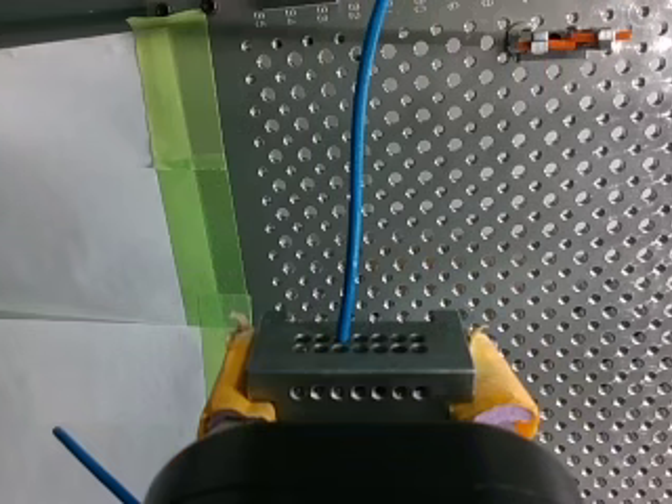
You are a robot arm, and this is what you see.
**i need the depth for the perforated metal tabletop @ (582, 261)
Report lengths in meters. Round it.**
The perforated metal tabletop @ (582, 261) sits about 0.42 m away.

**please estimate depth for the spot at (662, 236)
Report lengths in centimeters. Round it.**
Approximately 41 cm.

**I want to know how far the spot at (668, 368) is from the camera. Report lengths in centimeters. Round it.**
Somewhere near 44 cm.

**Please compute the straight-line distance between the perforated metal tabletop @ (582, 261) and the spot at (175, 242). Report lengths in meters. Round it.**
My estimate is 0.28 m.

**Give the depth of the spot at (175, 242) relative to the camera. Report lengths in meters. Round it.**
Looks like 0.46 m.

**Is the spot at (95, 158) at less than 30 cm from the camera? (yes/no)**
No

